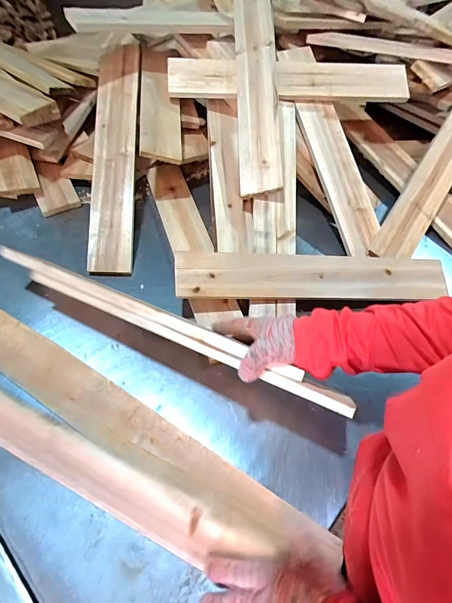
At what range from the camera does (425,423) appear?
0.700 ft

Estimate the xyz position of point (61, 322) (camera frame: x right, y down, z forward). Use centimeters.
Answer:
(-27.7, 3.5, 57.3)

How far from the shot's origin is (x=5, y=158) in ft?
2.33

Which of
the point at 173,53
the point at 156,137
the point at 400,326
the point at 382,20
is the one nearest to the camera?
the point at 400,326

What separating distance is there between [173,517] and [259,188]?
0.52 metres

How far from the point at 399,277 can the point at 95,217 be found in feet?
1.88

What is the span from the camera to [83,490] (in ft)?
1.37

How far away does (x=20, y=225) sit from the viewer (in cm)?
68.6

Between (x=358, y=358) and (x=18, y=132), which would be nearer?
(x=358, y=358)

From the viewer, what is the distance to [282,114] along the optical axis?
2.294 feet

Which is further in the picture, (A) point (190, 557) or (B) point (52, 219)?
(B) point (52, 219)

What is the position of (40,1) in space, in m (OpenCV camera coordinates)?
(-1.017, -1.644, 1.866)

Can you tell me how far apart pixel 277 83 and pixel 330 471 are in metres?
0.70

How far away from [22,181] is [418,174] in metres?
0.79

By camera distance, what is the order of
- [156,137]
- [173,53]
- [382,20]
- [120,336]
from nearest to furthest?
[120,336] → [156,137] → [173,53] → [382,20]

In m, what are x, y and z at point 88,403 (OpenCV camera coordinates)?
(-0.196, 0.145, 0.484)

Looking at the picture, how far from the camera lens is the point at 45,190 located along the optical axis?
27.72 inches

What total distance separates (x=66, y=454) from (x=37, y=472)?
72 mm

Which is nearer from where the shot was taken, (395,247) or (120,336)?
(120,336)

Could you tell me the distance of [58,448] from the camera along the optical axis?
1.371 ft

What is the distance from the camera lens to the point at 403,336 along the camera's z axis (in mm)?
361

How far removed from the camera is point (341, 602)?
0.996 feet

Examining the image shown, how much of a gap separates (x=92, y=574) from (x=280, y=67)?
884mm
